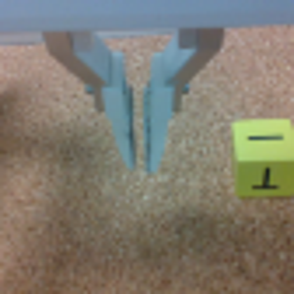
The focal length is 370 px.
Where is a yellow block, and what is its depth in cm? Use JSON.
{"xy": [264, 159], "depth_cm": 20.0}
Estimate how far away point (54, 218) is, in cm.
23.0
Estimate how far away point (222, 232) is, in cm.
21.1
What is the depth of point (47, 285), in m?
0.200
